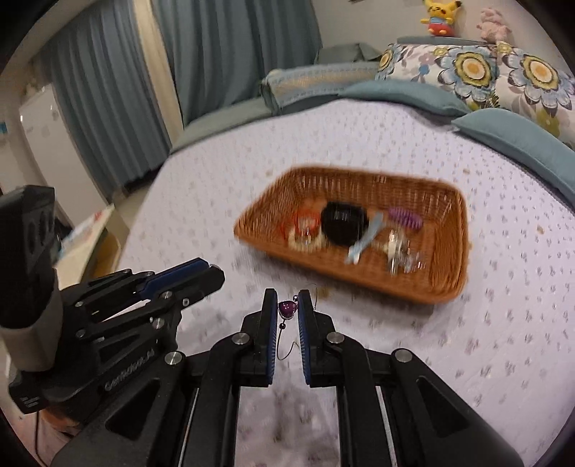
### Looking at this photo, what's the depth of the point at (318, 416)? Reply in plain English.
The depth is 15.3 cm.

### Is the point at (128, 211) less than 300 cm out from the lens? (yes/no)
Yes

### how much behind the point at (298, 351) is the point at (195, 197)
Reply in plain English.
Roughly 29.4 cm farther from the camera.

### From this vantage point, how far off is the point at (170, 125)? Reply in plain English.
170.9 cm or so.

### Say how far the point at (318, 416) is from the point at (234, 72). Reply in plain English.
245.1 cm

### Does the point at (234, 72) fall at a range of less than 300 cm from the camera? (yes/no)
Yes

